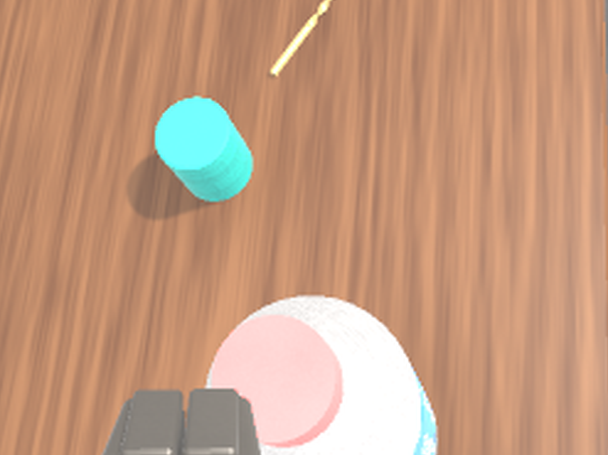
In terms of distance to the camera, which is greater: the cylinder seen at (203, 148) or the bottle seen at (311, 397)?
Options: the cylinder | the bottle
the cylinder
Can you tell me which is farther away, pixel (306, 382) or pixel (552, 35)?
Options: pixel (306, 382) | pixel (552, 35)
pixel (552, 35)
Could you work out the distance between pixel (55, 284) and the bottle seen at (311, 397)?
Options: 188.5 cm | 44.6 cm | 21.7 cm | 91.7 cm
21.7 cm
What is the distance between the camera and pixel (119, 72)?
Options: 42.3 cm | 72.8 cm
42.3 cm
